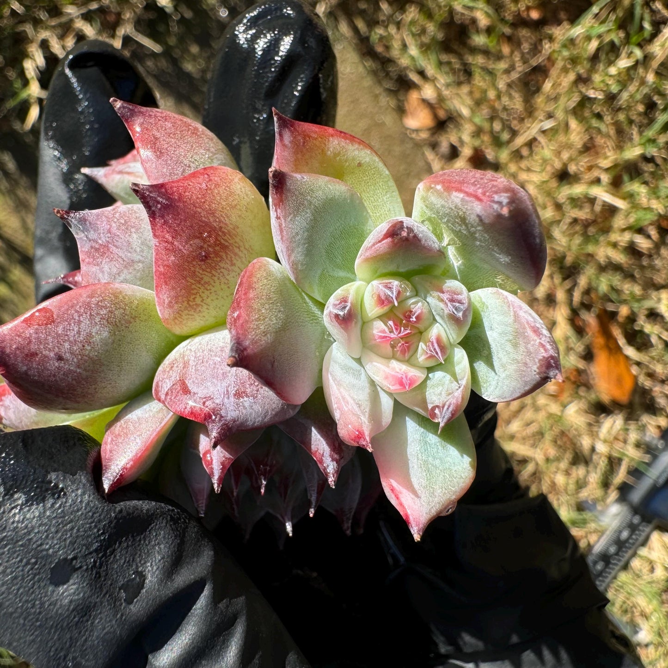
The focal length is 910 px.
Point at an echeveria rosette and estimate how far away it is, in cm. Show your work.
Pixel: (394, 307)
Opposite edges: (307, 124), (471, 481)
Apparent span = sqrt((471 - 307)^2 + (481 - 124)^2) = 393 px
True span ≈ 6.1 cm
Depth = focal length * true span / apparent span = 910 * 6.1 / 393 = 14.1 cm
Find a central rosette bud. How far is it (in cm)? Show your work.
Pixel: (400, 308)
Opposite edges: (396, 392), (404, 218)
Apparent span = sqrt((404 - 396)^2 + (392 - 218)^2) = 174 px
True span ≈ 2.7 cm
Depth = focal length * true span / apparent span = 910 * 2.7 / 174 = 14.1 cm
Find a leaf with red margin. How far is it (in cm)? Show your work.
Pixel: (203, 243)
Opposite edges: (184, 334), (219, 167)
Apparent span = sqrt((219 - 184)^2 + (334 - 167)^2) = 171 px
True span ≈ 2.6 cm
Depth = focal length * true span / apparent span = 910 * 2.6 / 171 = 13.8 cm
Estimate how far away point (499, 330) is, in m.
0.141
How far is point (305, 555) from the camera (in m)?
0.195
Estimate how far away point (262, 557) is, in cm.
19.2
